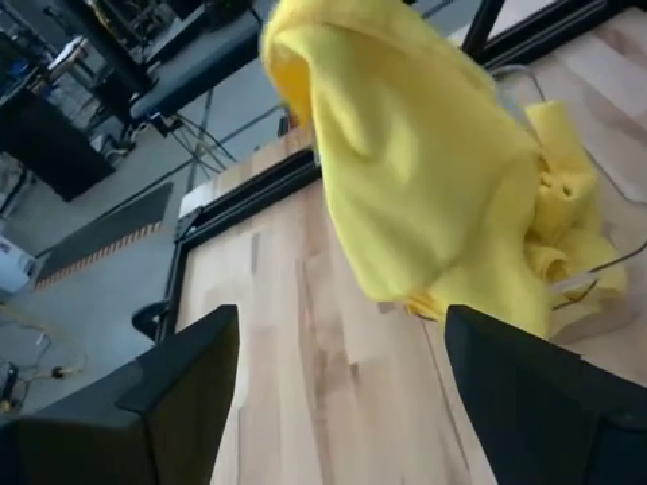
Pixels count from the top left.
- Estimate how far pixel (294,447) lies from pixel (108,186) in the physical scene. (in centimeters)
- 394.1 cm.
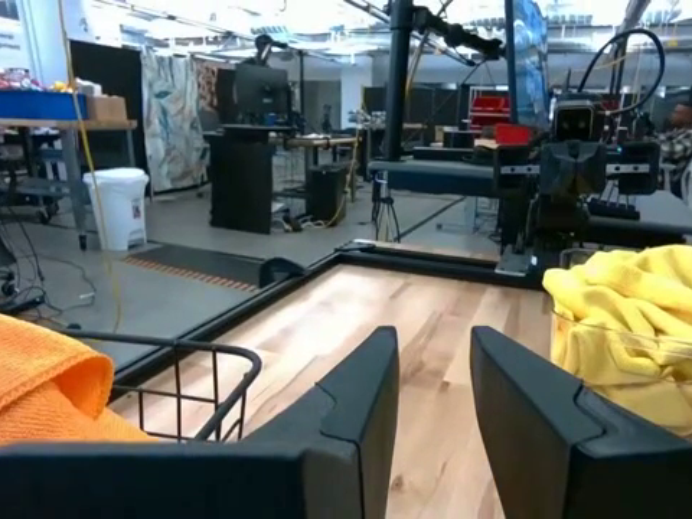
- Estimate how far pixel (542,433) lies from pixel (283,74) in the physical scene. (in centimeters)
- 483.7 cm.
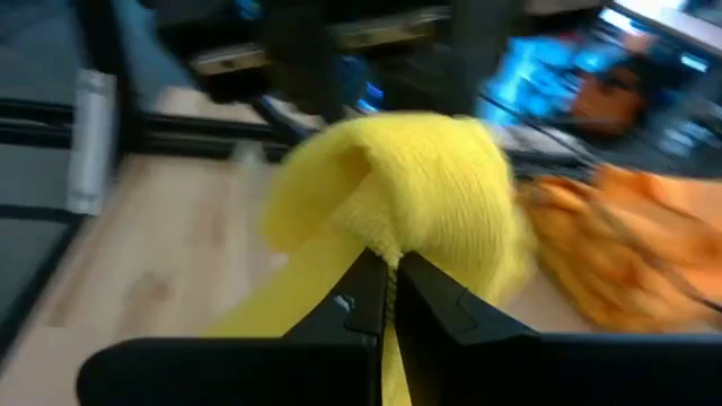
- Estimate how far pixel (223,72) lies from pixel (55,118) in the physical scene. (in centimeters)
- 43.4 cm.
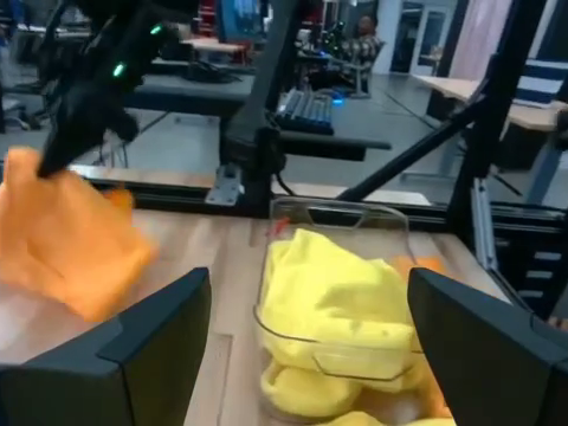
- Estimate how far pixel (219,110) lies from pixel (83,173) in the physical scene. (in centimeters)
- 34.8 cm.
